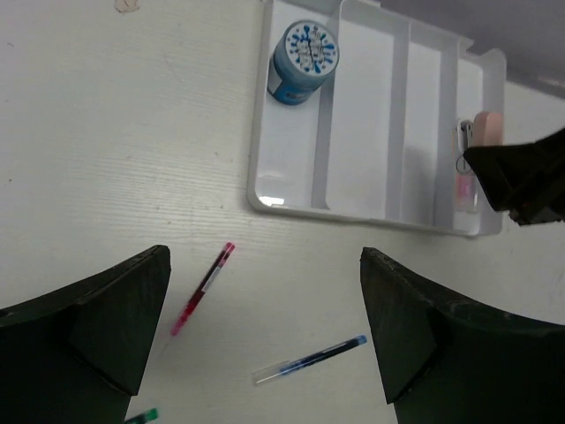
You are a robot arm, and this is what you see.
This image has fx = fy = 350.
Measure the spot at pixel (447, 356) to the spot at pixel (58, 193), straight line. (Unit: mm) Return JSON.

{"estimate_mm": 369}

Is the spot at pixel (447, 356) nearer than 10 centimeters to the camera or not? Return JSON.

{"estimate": true}

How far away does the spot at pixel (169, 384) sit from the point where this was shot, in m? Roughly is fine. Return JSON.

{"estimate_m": 0.35}

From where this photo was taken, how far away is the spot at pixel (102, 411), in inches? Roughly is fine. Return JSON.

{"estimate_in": 4}

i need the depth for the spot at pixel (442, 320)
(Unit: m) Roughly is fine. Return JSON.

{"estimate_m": 0.07}

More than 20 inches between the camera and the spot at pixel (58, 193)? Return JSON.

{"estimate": false}

